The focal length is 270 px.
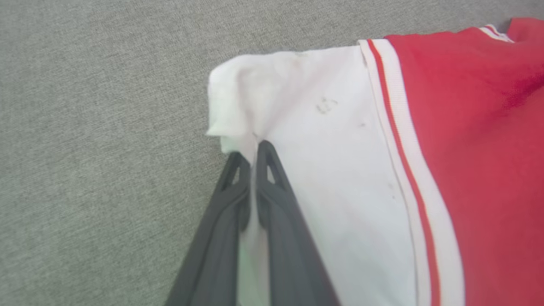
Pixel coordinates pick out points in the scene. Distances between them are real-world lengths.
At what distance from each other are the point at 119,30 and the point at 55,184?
103 millimetres

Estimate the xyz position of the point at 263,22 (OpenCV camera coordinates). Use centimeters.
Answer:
(-0.6, -9.0, 17.6)

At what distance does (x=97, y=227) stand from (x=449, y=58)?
22.0cm

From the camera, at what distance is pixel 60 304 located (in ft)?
0.401

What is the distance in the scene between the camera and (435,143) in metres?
0.143

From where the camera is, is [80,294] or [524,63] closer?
[80,294]

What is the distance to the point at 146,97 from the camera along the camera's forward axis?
0.153 m

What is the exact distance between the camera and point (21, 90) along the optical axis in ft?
0.488

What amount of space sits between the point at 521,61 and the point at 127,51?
0.246 metres

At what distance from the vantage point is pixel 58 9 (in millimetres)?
170

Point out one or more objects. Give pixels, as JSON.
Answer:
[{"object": "ribbed band", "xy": [393, 121]}]

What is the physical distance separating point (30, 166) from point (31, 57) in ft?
0.243

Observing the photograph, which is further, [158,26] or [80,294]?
[158,26]

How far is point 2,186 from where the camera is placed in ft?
0.435

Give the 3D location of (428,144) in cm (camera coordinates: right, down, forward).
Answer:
(8.2, -0.5, 14.3)

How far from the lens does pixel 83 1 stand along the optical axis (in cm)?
17.3

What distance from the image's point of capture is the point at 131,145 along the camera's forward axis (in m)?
0.145
